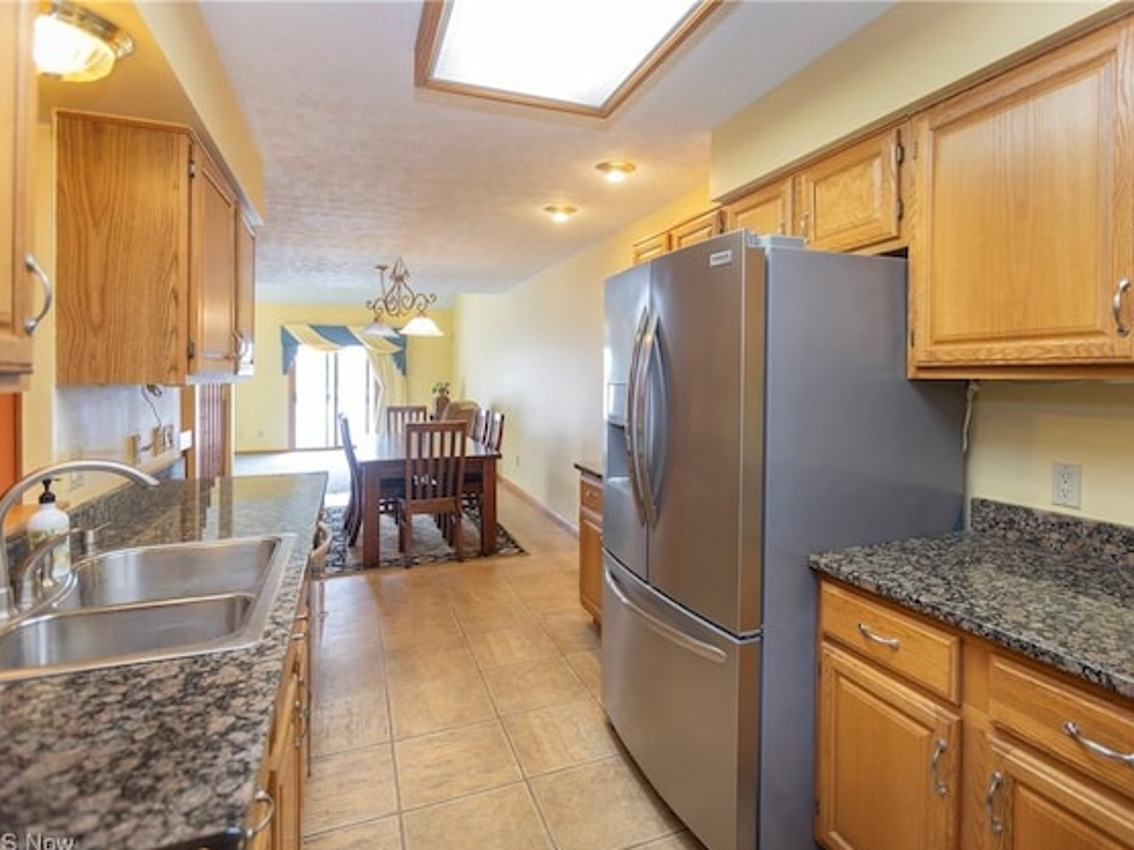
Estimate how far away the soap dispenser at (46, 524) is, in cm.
134.4
